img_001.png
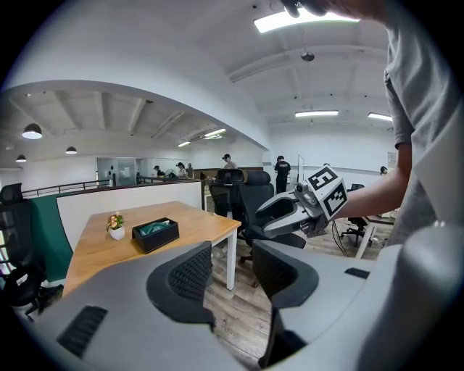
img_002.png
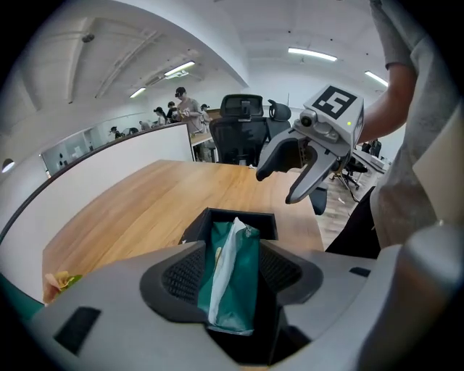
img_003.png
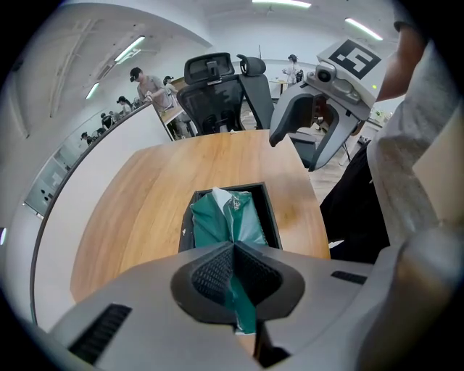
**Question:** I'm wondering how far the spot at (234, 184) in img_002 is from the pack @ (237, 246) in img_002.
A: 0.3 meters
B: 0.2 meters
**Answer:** A

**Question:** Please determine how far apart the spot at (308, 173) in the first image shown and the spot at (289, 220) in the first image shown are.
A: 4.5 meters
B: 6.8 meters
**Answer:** A

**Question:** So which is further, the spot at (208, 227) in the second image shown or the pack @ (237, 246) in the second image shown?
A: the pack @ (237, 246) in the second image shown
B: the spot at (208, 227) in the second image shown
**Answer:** B

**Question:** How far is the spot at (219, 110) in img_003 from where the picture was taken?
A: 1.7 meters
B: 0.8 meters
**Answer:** B

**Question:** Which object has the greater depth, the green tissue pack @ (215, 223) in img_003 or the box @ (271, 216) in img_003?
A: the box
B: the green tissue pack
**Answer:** A

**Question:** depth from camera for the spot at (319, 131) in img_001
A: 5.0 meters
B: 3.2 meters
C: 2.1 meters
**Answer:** B

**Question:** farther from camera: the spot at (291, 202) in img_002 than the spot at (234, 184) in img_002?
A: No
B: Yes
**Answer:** A

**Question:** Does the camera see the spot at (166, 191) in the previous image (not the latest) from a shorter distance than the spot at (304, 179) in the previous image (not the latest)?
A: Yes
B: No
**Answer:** B

